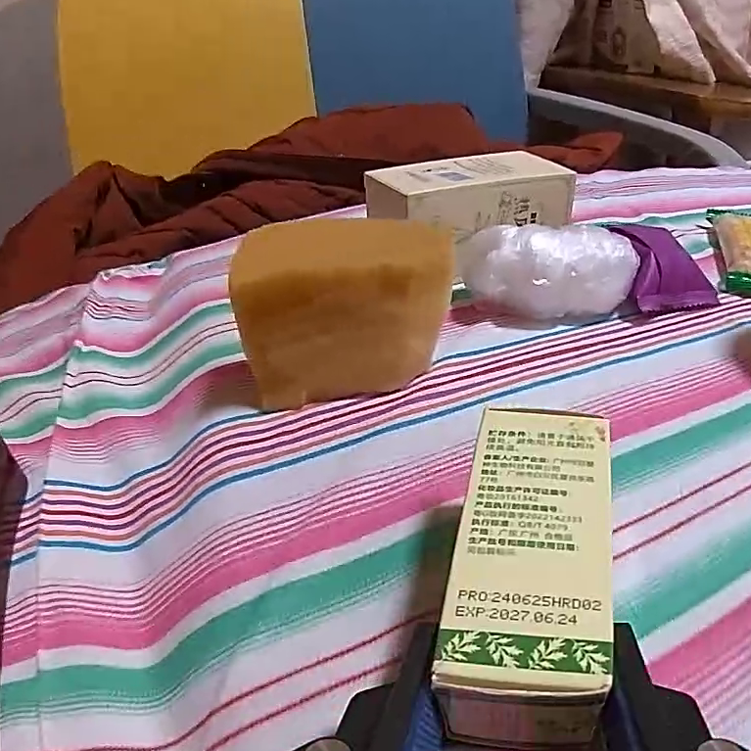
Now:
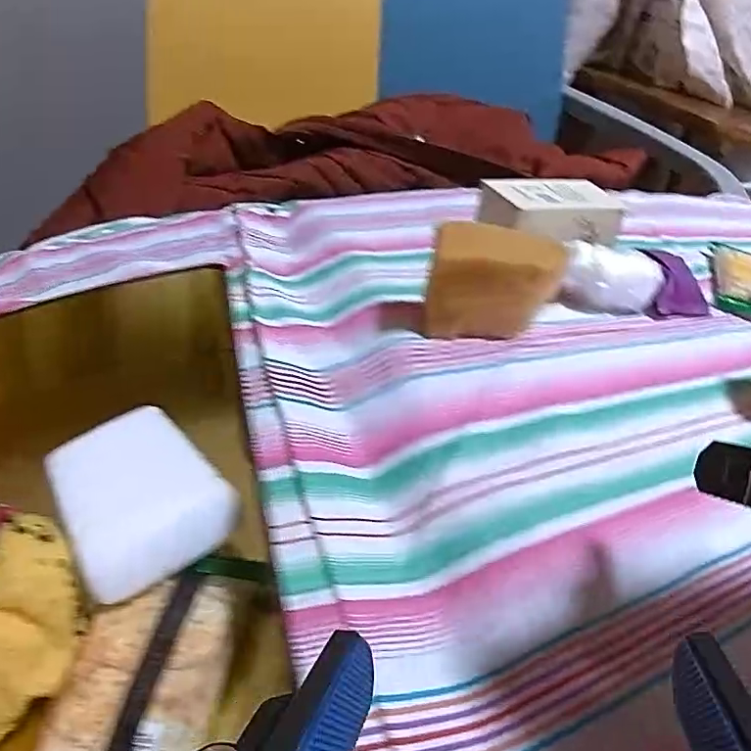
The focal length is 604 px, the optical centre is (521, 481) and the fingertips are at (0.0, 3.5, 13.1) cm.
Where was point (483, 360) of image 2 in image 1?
[333, 438]
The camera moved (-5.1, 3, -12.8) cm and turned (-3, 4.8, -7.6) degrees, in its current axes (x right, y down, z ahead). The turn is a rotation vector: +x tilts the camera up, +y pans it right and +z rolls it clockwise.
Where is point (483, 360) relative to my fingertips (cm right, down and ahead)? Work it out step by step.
Match in image 1: (333, 438)
Lens distortion: small
Corrected for the turn = (333, 438) rotated by (3, -4.8, 7.6) degrees = (284, 375)
Shift in x = 284 - 483 = -199 px
Pixels from centre = 284 - 521 = -237 px
Depth = (focal length * move right - pixels from centre * move ahead) / shift = (604 * (-5.1) - (-237) * (-12.8)) / (-199) = (-3080.4 - 3033.6) / (-199) = -6114 / (-199) = 30.7 cm
Right of the camera = (x - centre x) * depth / focal length = (483 - 521) * 30.7 / 604 = -1.9 cm
Down from the camera = (y - centre y) * depth / focal length = (360 - 481) * 30.7 / 604 = -6.2 cm
Offset = (right, down, depth) - fingertips = (-1.9, -6.2, 30.7) - (0.0, 3.5, 13.1) = (-1.9, -9.7, 17.6) cm
If I closed now, would that point be between the fingertips? no
